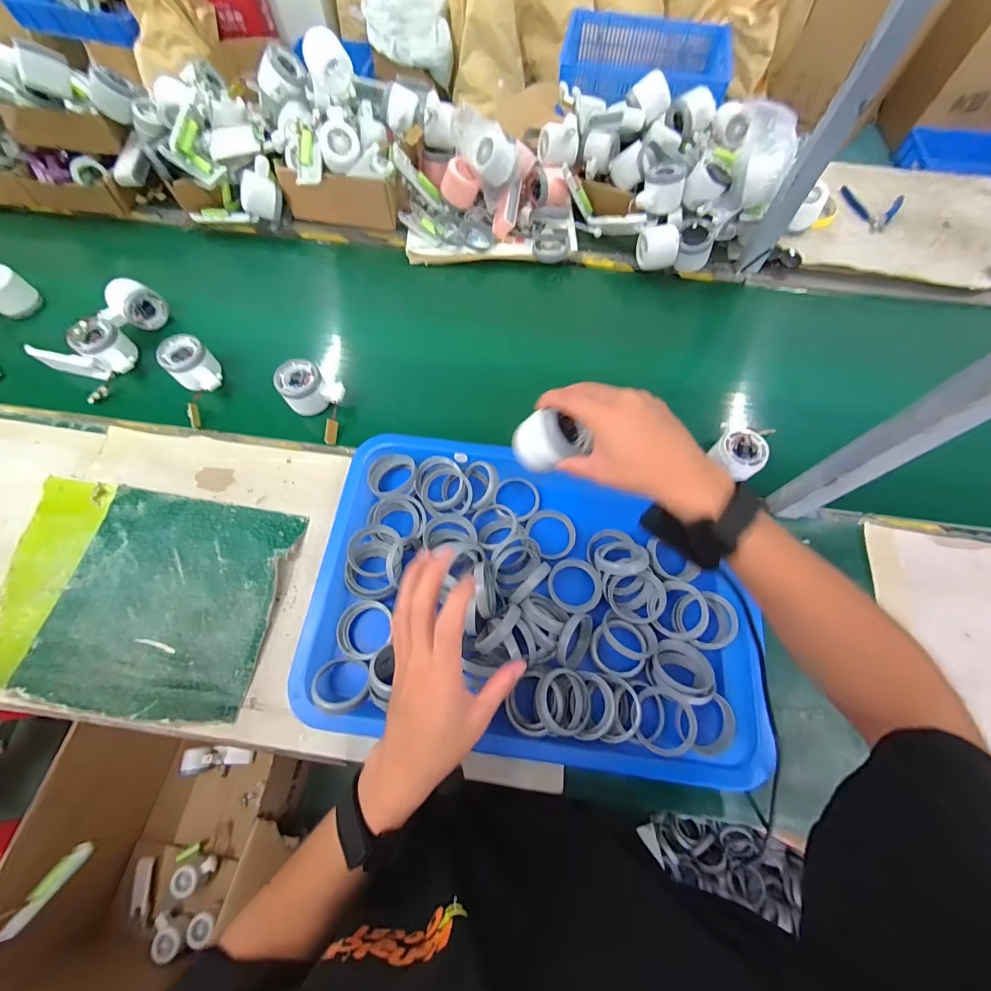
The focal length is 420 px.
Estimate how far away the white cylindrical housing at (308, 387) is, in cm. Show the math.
Opposite edges: (281, 364), (338, 404)
Physical span across the view ≈ 9.8 cm
Span in the image = sqrt((338 - 281)^2 + (404 - 364)^2) = 70 px
Distance = focal length * physical span / span in the image = 420 * 9.8 / 70 = 58.8 cm
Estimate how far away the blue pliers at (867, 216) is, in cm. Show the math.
Opposite edges: (839, 191), (904, 202)
Physical span across the view ≈ 12.2 cm
Span in the image = sqrt((904 - 839)^2 + (202 - 191)^2) = 66 px
Distance = focal length * physical span / span in the image = 420 * 12.2 / 66 = 77.6 cm
